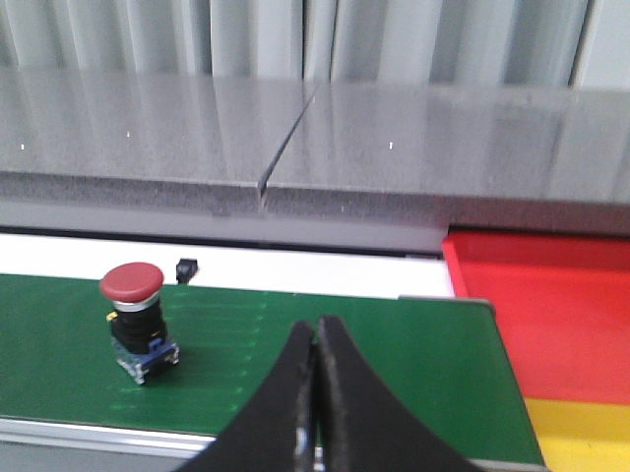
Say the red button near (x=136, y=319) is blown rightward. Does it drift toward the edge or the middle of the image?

the middle

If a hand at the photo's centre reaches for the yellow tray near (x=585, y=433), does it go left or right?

right

